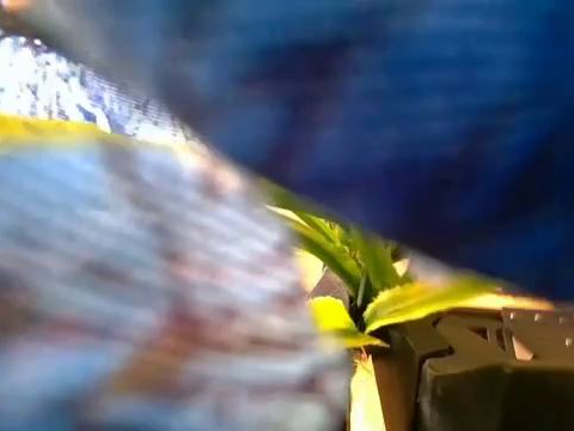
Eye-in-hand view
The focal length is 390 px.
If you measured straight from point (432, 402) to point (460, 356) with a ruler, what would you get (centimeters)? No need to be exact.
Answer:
~1 centimeter
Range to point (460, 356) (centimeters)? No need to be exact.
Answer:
~6 centimeters
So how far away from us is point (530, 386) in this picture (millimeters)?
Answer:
~33 millimeters
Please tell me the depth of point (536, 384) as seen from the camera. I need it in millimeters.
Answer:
~33 millimeters
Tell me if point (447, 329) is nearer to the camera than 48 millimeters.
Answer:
No
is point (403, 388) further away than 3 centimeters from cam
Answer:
Yes
